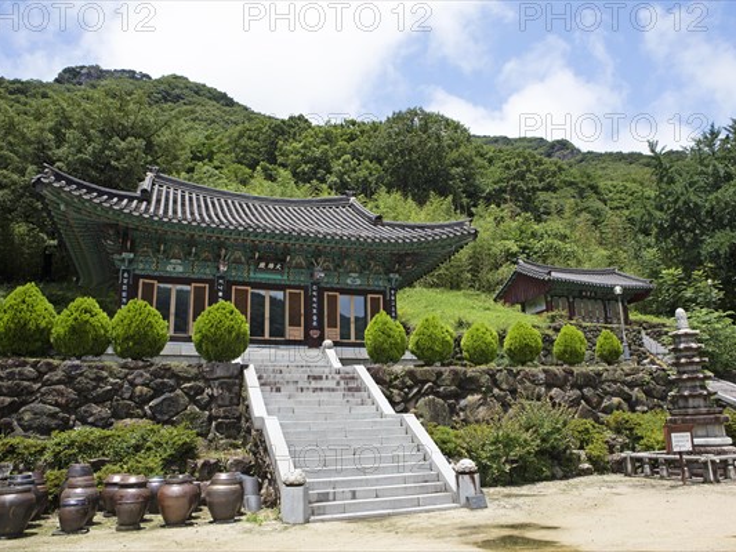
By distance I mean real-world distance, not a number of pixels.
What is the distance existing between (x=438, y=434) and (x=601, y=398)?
6091 mm

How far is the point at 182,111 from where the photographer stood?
223 feet

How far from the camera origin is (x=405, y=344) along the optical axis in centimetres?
1460

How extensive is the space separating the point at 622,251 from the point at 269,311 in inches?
1388

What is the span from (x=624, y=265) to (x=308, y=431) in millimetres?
37244

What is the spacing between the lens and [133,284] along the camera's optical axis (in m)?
16.2

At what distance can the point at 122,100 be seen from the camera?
30537 mm

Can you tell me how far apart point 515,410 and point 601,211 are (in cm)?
4848

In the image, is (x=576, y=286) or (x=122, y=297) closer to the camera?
(x=122, y=297)

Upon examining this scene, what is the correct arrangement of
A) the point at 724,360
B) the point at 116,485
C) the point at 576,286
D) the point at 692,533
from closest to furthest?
the point at 692,533 < the point at 116,485 < the point at 724,360 < the point at 576,286

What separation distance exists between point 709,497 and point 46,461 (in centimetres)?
1096

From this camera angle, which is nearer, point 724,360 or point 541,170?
point 724,360

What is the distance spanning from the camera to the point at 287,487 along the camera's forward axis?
804 centimetres

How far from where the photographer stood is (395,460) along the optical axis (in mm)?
10047

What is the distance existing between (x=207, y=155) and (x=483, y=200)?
2734 centimetres

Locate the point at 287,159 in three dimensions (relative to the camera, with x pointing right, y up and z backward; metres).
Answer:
(-7.54, 11.00, -52.74)

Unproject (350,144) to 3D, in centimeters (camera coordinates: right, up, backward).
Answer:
(-181, 1336, -5657)

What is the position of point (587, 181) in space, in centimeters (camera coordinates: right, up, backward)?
(2485, 1070, -6267)

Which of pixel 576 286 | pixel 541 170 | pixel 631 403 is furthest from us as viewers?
pixel 541 170

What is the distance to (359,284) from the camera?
734 inches

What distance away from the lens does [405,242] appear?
56.6ft

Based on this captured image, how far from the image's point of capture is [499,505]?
8908 mm

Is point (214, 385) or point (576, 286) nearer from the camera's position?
point (214, 385)
